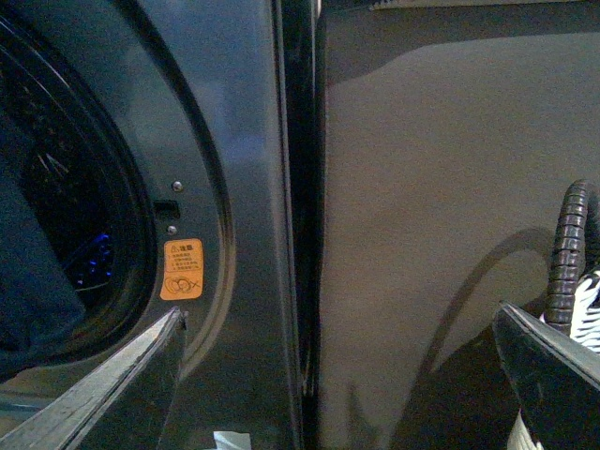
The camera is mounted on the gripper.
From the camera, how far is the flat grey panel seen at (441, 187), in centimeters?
approx. 26.5 cm
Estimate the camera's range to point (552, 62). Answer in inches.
approx. 8.8 in
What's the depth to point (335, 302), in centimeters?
approx. 32.5 cm
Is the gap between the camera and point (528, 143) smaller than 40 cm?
yes
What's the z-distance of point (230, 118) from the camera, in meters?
approx. 0.239 m
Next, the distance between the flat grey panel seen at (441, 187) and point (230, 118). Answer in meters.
approx. 0.153 m
